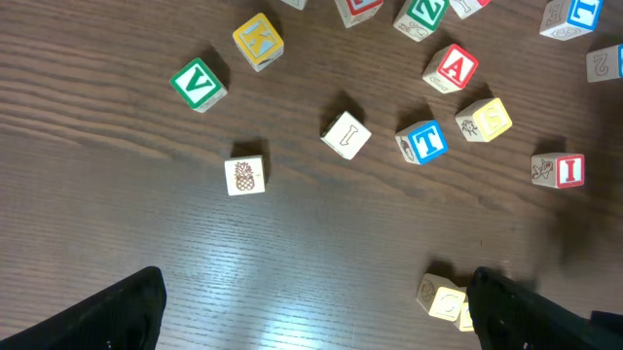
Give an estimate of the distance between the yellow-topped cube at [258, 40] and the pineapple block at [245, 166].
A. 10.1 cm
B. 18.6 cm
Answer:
A
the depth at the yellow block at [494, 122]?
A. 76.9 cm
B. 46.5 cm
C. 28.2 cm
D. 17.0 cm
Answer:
C
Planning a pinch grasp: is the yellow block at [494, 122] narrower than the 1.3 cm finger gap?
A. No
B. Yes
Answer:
A
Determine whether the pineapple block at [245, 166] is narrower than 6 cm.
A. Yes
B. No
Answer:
A
